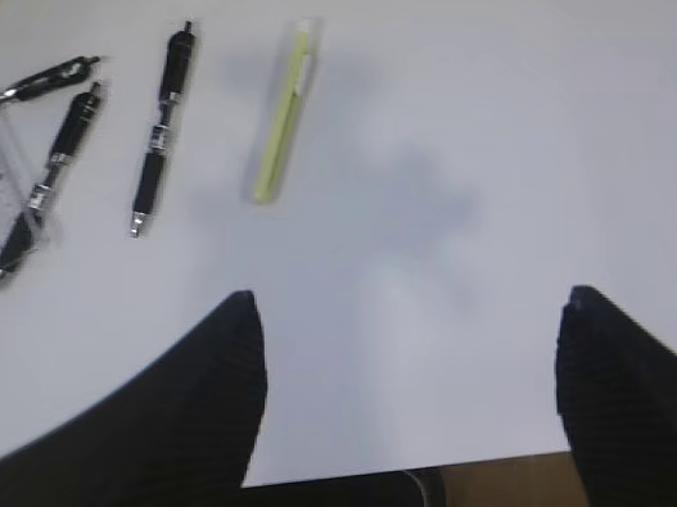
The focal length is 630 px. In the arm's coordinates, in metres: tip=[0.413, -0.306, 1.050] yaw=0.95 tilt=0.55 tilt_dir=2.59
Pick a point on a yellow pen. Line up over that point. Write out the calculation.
Yellow pen: pixel (301, 63)
Spot straight below the gripper: (416, 266)
Offset right in the picture ~ -0.075 m
Offset up in the picture ~ 0.132 m
Picture right, in the arm's axes = (cos(yaw), sin(yaw)) = (cos(0.95), sin(0.95)) = (0.582, 0.813)
Picture up, in the arm's axes = (-sin(yaw), cos(yaw)) = (-0.813, 0.582)
Move = offset right * picture right + offset up * picture up = -0.075 * (0.582, 0.813) + 0.132 * (-0.813, 0.582) = (-0.151, 0.016) m
New position = tip + move = (0.413, -0.306) + (-0.151, 0.016) = (0.262, -0.290) m
Length of the move = sqrt((-0.151)**2 + 0.016**2) = 0.152 m
Lined up before moving (within 0.02 m)? 0.152 >= 0.02, so no
